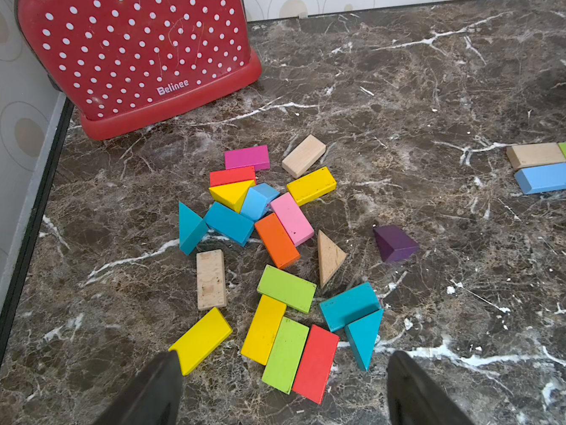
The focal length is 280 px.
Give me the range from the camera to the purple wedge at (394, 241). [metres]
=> 0.316 m
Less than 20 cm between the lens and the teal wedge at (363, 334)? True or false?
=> False
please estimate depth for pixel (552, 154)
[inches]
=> 14.7 in
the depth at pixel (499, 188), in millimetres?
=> 373 mm
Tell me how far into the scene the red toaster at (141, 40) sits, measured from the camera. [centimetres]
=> 33.0 cm
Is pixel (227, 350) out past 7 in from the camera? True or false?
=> True
